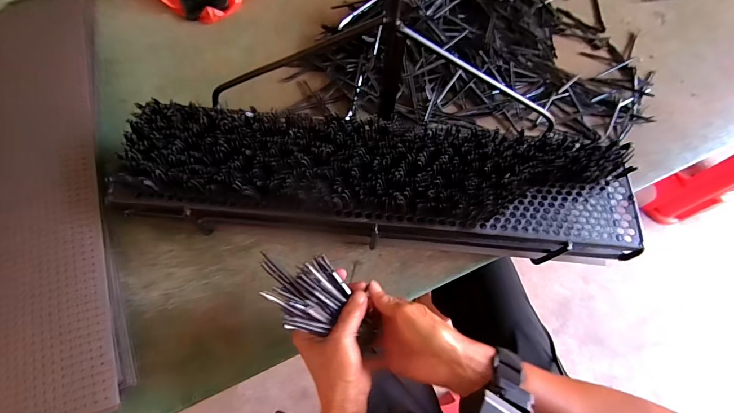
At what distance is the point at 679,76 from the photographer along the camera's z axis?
1.946 ft

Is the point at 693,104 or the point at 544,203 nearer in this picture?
the point at 544,203

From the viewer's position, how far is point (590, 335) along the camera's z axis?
102.2 cm

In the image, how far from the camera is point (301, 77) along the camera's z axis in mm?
581

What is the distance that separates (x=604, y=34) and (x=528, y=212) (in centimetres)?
44.2

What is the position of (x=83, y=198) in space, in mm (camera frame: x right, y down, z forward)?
(-356, -10, 450)

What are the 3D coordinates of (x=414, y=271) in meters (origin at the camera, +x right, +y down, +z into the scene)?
(0.063, 0.085, 0.472)

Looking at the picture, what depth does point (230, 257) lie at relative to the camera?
0.469 meters

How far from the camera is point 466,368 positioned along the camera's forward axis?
0.316 metres

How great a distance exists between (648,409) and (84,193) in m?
0.634

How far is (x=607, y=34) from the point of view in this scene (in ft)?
2.060

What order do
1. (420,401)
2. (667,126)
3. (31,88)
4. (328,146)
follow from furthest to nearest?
(667,126), (31,88), (420,401), (328,146)

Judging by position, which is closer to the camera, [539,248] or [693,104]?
[539,248]

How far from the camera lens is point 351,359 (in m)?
0.328

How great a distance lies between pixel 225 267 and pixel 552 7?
708 mm

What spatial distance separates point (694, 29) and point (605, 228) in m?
0.510

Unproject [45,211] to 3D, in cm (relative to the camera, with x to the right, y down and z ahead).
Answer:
(-39.9, 0.6, 44.5)

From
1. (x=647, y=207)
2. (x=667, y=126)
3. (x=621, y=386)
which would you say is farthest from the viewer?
(x=647, y=207)

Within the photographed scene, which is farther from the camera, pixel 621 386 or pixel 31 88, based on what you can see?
pixel 621 386

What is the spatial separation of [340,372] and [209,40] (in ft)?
1.886

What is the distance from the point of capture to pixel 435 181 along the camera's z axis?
1.280ft

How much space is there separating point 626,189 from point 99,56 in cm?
77.8

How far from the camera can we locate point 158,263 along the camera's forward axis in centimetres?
44.9
